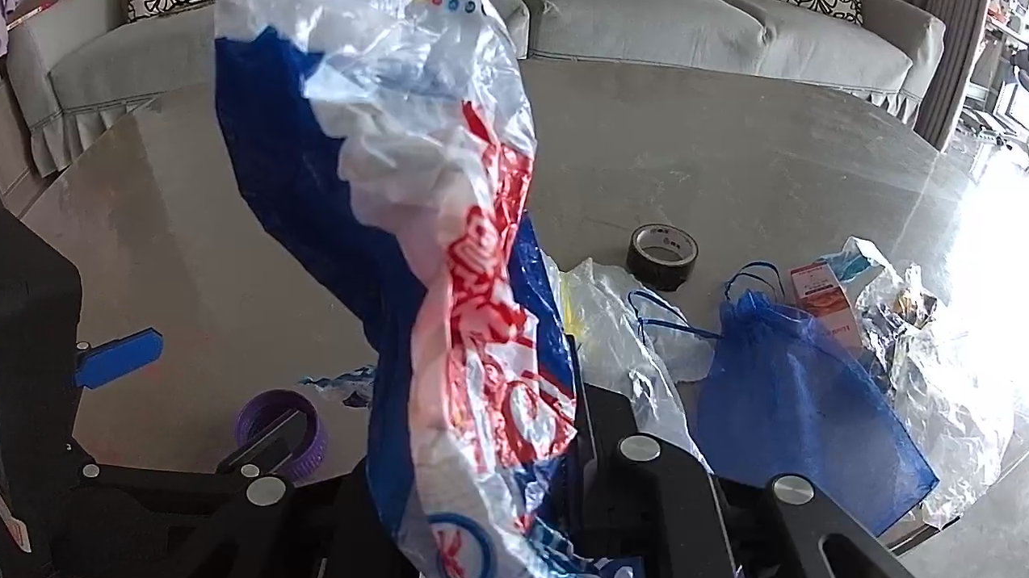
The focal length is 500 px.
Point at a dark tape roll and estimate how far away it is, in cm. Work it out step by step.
Location: (661, 253)
Opposite edges: (630, 238), (690, 273)
Size in pixels = √((690 − 630)² + (273 − 238)²) = 69 px
Actual size ≈ 4.8 cm
Depth = focal length × actual size / size in pixels = 500 × 4.8 / 69 = 34.8 cm
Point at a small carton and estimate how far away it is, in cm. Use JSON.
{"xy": [827, 291], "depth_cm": 26.3}
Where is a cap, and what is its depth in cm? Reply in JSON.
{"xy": [314, 447], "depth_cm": 20.3}
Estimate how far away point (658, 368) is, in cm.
24.4
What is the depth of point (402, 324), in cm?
6.7
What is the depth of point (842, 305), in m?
0.246
